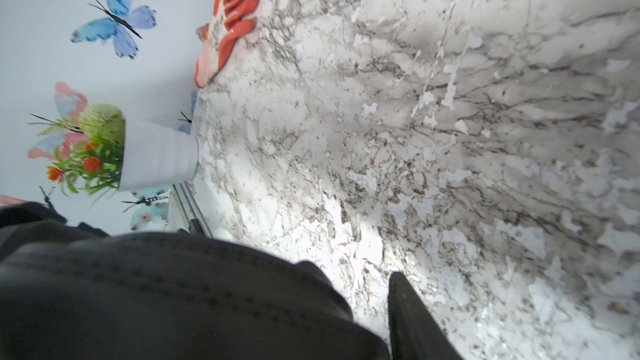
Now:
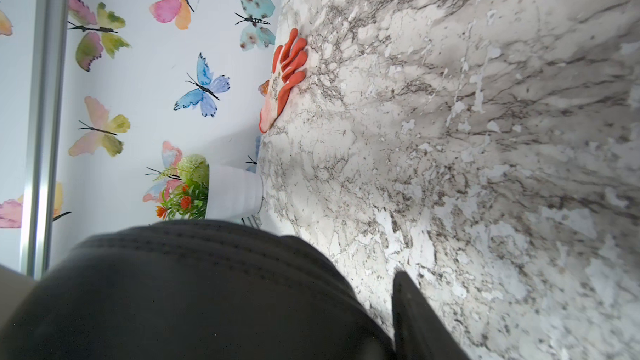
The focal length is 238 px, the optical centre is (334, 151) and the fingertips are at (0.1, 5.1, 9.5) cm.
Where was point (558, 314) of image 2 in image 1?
[495, 324]
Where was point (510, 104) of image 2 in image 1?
[483, 105]
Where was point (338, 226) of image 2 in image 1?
[282, 208]
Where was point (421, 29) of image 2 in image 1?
out of view
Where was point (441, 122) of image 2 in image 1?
[406, 111]
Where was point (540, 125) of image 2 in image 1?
[510, 134]
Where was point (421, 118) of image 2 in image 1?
[385, 103]
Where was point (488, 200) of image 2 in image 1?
[445, 205]
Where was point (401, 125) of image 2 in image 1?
[361, 108]
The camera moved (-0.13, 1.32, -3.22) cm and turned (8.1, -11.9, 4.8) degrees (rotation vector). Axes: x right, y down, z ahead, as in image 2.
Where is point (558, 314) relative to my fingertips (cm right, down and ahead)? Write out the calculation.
Match in image 1: (495, 324)
Lens distortion: small
Without the rotation = (495, 324) rotated by (-8.1, 11.9, -4.8) degrees = (636, 408)
Disparity in y = 408 − 314 = 94 px
Pixels from centre = 408 − 151 = 257 px
Depth = (focal length × move down − pixels from centre × move ahead) / disparity = (238 × 1.32 − 257 × (-3.22)) / 94 = (314.16 − (-827.54)) / 94 = 1141.7 / 94 = 12.1 cm
Right of the camera ≈ 11.4 cm
Down from the camera ≈ 7.8 cm
From the fingertips = (right, down, depth) − fingertips = (11.4, 7.8, 12.1) − (0.1, 5.1, 9.5) = (11.3, 2.7, 2.6) cm
Between the fingers? no
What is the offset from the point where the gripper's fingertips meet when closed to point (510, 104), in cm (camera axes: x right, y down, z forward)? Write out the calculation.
Match in image 1: (483, 105)
Lens distortion: small
Without the rotation = (483, 105) rotated by (-8.1, 11.9, -4.8) degrees = (555, 118)
Disparity in x = 555 − 510 = 45 px
Pixels from centre = 555 − 334 = 221 px
Depth = (focal length × move right − pixels from centre × move ahead) / disparity = (238 × (-0.13) − 221 × (-3.22)) / 45 = (-30.94 − (-711.62)) / 45 = 680.68 / 45 = 15.1 cm
Right of the camera ≈ 11.2 cm
Down from the camera ≈ -2.8 cm
From the fingertips = (right, down, depth) − fingertips = (11.2, -2.8, 15.1) − (0.1, 5.1, 9.5) = (11.1, -7.9, 5.6) cm
Between the fingers? no
